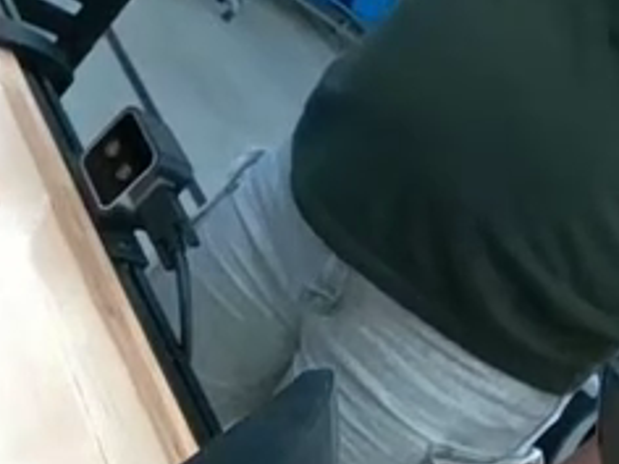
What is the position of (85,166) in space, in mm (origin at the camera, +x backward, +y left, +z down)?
(-437, 111, -33)

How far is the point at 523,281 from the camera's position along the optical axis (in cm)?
52.6

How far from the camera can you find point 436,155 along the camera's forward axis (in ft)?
1.768

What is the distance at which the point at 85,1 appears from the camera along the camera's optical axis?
2.629 ft

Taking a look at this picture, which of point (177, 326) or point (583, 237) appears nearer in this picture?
point (177, 326)

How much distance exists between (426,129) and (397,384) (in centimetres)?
16.8

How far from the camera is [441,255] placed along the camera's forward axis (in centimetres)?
54.2

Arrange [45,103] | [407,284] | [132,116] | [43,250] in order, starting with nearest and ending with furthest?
[43,250] → [132,116] → [45,103] → [407,284]

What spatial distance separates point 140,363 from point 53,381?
49 millimetres

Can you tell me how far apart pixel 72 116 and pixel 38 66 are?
3.7cm

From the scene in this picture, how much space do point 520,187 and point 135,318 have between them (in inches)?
10.02

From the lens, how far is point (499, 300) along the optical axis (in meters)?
0.535

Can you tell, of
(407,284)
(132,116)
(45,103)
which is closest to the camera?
(132,116)

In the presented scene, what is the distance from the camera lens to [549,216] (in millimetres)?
513

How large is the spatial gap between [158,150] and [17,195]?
67mm

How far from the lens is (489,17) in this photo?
54.0cm

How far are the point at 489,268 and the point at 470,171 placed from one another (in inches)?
2.46

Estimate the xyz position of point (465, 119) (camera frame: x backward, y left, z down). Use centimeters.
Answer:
(-53.2, -9.9, -7.1)

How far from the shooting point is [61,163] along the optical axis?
1.454 feet

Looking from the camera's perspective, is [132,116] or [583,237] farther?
[583,237]

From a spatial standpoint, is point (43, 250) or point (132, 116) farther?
point (132, 116)

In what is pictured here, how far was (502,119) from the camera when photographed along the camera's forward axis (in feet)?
1.717

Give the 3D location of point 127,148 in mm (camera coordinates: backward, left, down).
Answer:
(-424, 87, -41)
